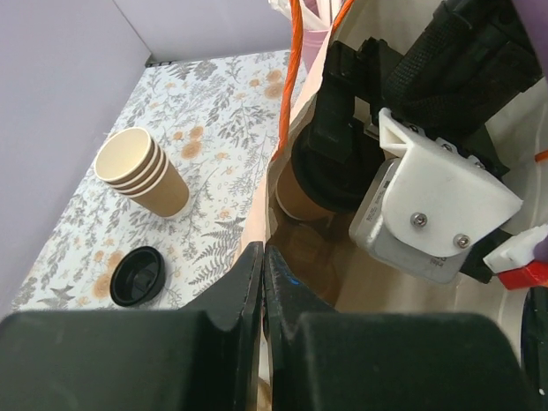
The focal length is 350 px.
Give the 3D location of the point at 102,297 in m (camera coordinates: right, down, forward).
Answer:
(-0.254, 0.137, 0.504)

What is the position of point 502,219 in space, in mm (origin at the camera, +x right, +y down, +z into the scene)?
(84, 5, 128)

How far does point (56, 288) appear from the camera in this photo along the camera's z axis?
1.785 feet

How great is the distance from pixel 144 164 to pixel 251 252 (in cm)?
35.0

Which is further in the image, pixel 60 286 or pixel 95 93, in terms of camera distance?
pixel 95 93

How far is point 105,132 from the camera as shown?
0.732m

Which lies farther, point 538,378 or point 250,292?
point 538,378

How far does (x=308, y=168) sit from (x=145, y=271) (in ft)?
1.076

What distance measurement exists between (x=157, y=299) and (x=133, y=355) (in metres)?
0.481

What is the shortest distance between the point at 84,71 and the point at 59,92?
0.073 m

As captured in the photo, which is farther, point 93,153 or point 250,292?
point 93,153

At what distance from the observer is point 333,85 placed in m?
0.203

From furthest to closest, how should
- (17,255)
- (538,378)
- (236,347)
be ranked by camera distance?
(17,255)
(538,378)
(236,347)

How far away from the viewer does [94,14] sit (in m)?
0.693

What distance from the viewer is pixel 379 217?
13.5 cm

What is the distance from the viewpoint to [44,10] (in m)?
0.603

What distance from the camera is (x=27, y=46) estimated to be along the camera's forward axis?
0.583 metres

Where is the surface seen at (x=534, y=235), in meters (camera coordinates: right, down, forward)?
(0.090, 0.010, 0.120)

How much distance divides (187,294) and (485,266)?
0.393 m

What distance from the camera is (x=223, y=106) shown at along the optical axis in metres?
0.642

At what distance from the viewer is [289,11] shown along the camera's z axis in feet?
1.284

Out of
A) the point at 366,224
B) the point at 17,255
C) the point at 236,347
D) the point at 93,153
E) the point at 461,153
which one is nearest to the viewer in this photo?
the point at 236,347

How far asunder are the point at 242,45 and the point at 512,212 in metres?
0.722
